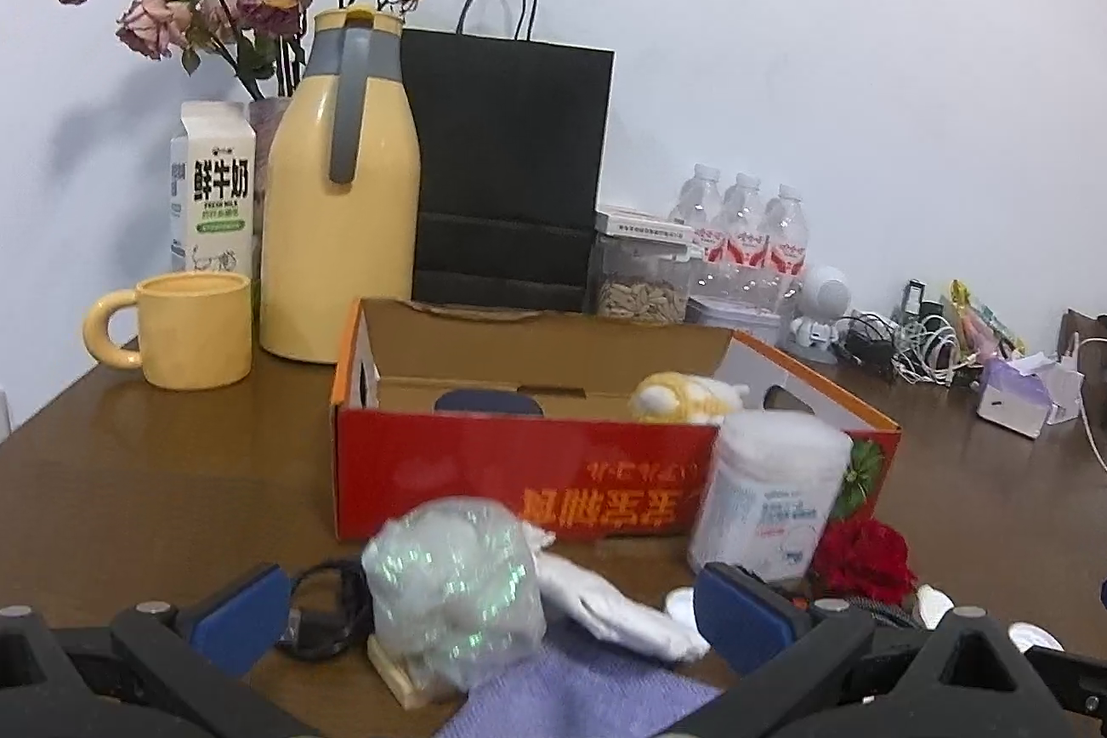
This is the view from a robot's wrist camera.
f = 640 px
1. one word, left or right: which side of the iridescent plastic bag at pixel (451, 570) is the plush toy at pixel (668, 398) on in the picture?
Right
2. With respect to the red cardboard box at pixel (555, 447), where is the iridescent plastic bag at pixel (451, 570) in depth from the camera: closer or farther?
Closer
3. Assuming the iridescent plastic bag at pixel (451, 570) stays put, should the plush toy be carried down or up in the picture to reach it?
Down
4. In camera depth, does carrying the purple cloth at pixel (583, 689) to the plush toy take it farther from the lens or closer to the lens?
Farther
5. Is the width of the iridescent plastic bag at pixel (451, 570) too great for fingers that open to 70 mm? Answer yes or no.
No
